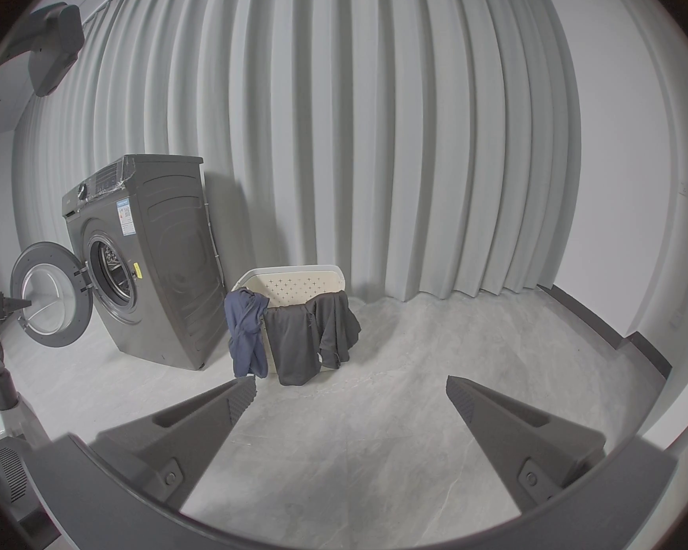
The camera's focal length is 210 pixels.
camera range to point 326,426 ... 21.9 in
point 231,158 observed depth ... 34.7 in
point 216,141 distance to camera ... 31.6 in
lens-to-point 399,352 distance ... 33.1 in
